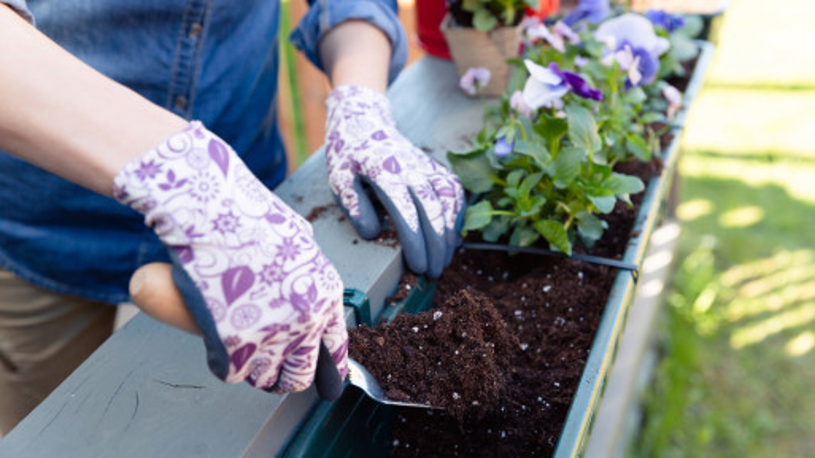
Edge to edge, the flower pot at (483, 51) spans 79 mm.
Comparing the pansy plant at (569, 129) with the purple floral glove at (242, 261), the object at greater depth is the pansy plant.
